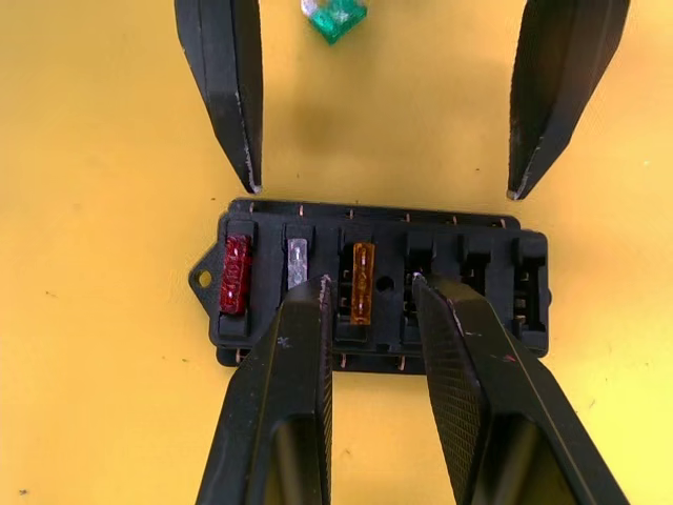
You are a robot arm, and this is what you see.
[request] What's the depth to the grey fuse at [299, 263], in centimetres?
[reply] around 10.6 centimetres
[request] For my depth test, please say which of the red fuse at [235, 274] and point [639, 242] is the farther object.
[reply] point [639, 242]
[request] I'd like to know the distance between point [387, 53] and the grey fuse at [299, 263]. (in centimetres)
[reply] around 8.7 centimetres
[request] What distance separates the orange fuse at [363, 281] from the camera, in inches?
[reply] around 4.2 inches
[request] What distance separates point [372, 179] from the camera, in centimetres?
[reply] around 13.7 centimetres
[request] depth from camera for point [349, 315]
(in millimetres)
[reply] around 108 millimetres
